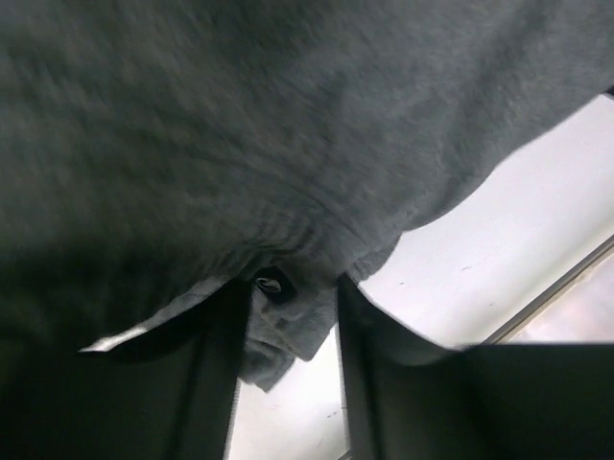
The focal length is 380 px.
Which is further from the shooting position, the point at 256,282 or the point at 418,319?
the point at 418,319

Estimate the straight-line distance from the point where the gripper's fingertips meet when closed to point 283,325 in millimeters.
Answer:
25

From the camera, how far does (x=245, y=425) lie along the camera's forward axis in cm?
26.1

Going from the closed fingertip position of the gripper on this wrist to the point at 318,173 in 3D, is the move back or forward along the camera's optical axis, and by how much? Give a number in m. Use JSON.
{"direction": "back", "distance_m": 0.021}

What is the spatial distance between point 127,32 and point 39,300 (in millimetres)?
73

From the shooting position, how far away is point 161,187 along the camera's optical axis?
4.16 inches

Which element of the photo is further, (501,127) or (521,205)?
(521,205)

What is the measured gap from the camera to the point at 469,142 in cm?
15.9

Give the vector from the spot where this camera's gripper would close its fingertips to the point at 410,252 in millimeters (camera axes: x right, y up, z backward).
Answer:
(69, 5, -80)

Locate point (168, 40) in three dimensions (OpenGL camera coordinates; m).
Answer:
(-0.034, 0.047, -0.090)

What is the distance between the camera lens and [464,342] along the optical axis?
1.110 ft

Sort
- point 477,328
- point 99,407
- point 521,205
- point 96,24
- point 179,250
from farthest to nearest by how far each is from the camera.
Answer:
point 477,328, point 521,205, point 179,250, point 96,24, point 99,407

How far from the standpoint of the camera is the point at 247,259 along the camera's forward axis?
0.13m

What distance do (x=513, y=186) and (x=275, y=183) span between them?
0.18 m

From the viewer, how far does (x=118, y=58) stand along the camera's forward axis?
8.8 centimetres

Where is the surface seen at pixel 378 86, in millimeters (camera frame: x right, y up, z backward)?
(24, 49, -125)

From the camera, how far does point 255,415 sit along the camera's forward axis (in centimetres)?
26.0

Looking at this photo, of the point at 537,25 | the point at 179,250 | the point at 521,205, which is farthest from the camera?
the point at 521,205

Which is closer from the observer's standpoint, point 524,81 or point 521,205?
point 524,81

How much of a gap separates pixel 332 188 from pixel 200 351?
75mm

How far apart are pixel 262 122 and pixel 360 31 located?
39 mm

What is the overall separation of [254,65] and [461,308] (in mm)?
261

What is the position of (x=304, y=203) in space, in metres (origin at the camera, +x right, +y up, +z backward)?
(-0.001, 0.010, -0.130)

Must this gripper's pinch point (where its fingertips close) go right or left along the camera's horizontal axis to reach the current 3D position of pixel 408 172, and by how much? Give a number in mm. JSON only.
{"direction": "right", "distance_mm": 46}

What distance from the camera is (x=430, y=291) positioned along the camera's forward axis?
264mm

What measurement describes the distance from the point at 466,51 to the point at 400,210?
0.06m

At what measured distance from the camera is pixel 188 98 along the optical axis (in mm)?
99
